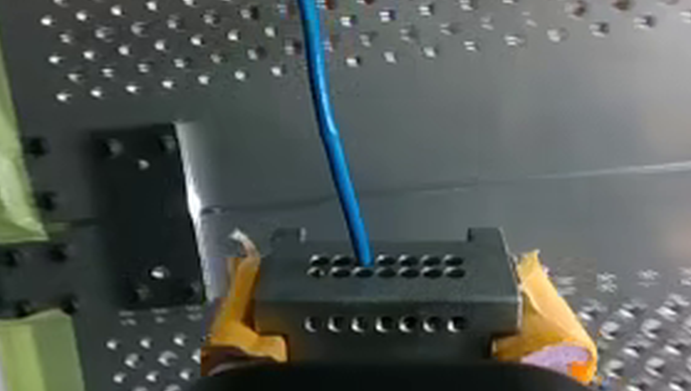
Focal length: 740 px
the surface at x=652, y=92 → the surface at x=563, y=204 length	6.8cm.
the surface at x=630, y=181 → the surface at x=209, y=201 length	21.6cm.
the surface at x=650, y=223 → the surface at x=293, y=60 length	19.5cm.
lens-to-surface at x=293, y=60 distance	37.9cm.
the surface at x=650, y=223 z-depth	36.2cm.
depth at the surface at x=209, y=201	40.2cm.
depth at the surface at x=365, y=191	38.6cm.
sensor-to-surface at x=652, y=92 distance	35.1cm.
